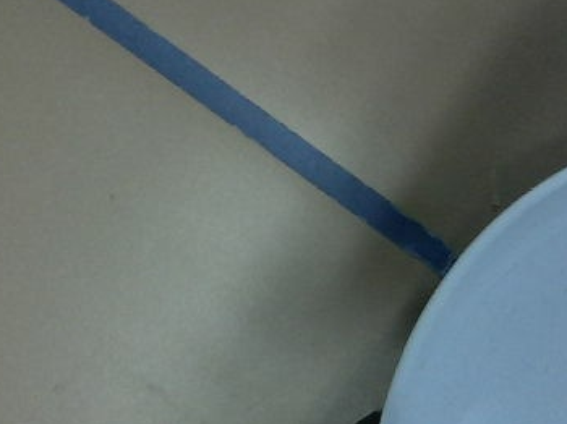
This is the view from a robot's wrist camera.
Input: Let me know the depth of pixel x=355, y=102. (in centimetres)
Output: 22.7 centimetres or so.
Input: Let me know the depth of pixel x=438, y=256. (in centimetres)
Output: 22.8 centimetres or so.
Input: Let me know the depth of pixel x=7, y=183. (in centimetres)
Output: 24.0 centimetres or so.
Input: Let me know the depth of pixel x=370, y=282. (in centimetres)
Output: 23.2 centimetres or so.
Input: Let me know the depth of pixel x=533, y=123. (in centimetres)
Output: 22.2 centimetres or so.
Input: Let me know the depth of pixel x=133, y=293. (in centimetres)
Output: 24.0 centimetres or so.
